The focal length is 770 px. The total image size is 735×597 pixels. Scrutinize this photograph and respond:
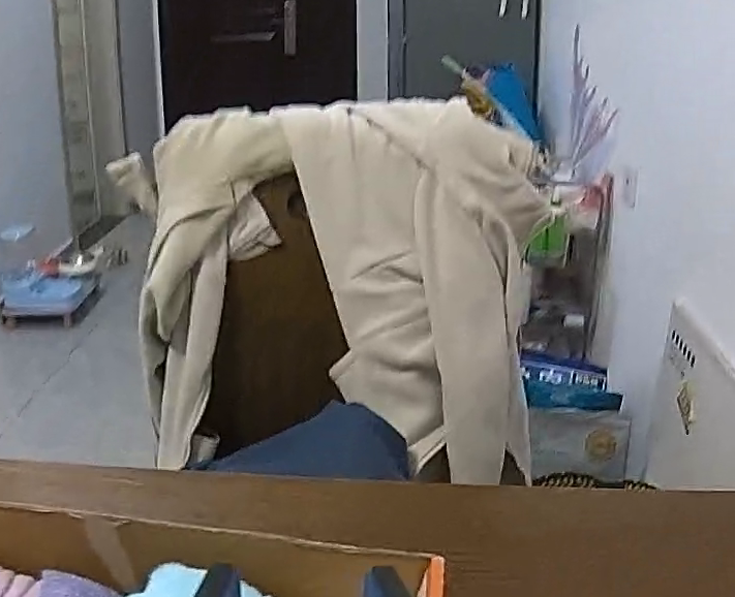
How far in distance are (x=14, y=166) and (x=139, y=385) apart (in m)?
1.203

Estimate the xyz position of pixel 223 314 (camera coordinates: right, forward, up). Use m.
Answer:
(-0.196, 1.042, -0.021)

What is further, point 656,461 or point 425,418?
point 656,461

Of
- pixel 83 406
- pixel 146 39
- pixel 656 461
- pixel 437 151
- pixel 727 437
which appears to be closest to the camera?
pixel 437 151

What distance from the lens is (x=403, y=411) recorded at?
100.5 cm

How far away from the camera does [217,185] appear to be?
101.2cm

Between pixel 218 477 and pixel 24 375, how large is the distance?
2.091 m

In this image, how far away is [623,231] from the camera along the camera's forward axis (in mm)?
1758

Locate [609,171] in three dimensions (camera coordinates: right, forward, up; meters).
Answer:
(0.615, 1.884, 0.333)

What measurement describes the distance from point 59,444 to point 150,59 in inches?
123.21

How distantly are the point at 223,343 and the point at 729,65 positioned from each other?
91.7 centimetres

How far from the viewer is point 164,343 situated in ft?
3.414

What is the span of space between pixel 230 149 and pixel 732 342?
813 millimetres

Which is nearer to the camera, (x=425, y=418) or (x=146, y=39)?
(x=425, y=418)

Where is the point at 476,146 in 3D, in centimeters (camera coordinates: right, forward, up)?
(14.0, 97.1, 19.7)

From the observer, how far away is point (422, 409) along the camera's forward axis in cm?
100.5

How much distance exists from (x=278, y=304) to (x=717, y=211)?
2.442ft

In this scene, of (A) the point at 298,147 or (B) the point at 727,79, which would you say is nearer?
(A) the point at 298,147

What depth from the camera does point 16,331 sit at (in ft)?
8.834

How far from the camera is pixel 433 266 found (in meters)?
0.991

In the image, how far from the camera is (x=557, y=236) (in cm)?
182.4

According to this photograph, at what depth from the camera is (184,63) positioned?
14.875 feet

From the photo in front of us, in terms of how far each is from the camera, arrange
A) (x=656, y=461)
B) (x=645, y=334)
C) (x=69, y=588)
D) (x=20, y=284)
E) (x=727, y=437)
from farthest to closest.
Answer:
1. (x=20, y=284)
2. (x=645, y=334)
3. (x=656, y=461)
4. (x=727, y=437)
5. (x=69, y=588)
